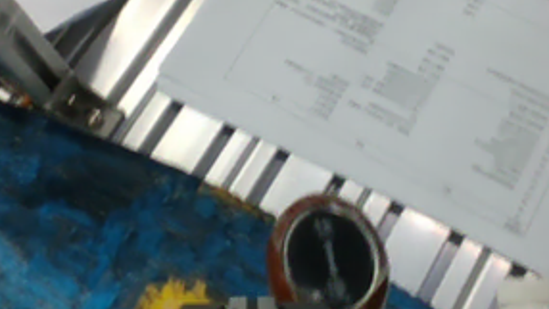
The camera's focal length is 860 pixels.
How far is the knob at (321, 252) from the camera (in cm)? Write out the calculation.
Real span ≈ 3.9 cm
Endpoints: (268, 239), (388, 270)
Span in pixels = √((388 − 268)² + (270 − 239)²) = 124 px
Depth = focal length × real span / span in pixels = 860 × 3.9 / 124 = 27.0 cm
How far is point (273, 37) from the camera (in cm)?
58.8
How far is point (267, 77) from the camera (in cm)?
57.6
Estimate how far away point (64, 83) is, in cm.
54.9
